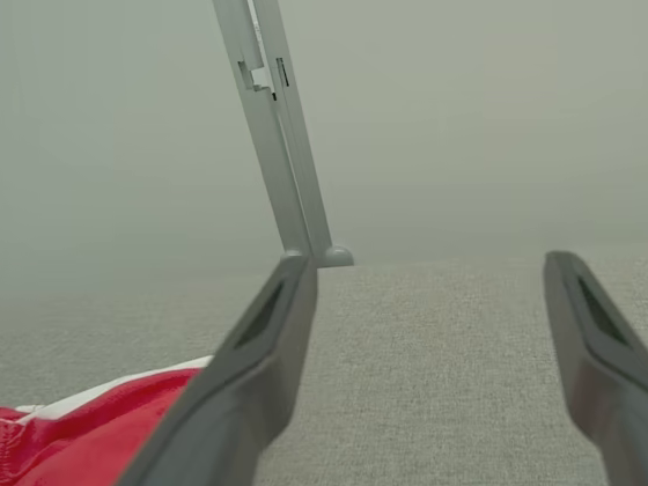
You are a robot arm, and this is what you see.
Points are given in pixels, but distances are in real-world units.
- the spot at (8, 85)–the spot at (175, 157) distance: 240 millimeters
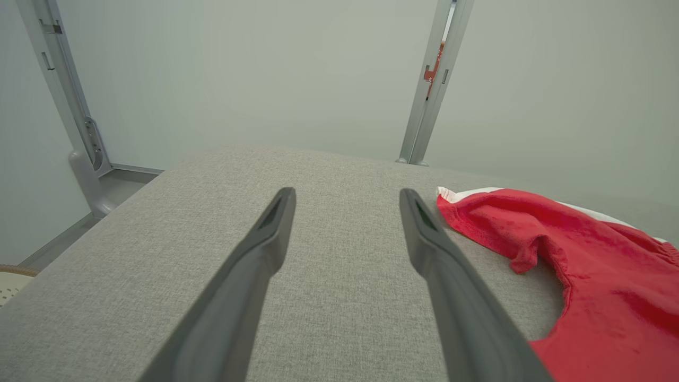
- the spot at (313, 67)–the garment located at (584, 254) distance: 642 millimeters
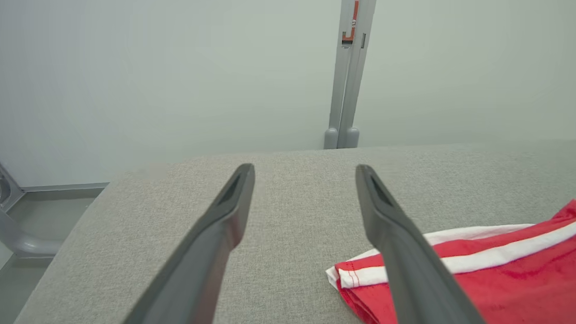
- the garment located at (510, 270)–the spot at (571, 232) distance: 92 millimeters
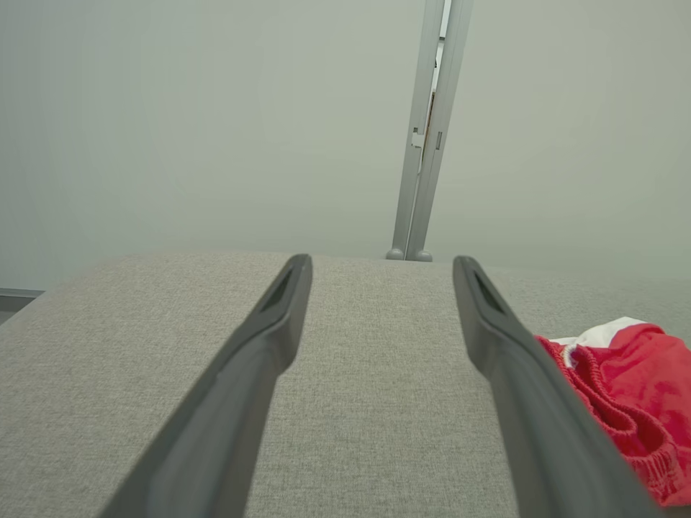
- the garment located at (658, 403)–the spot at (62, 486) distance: 375 millimeters
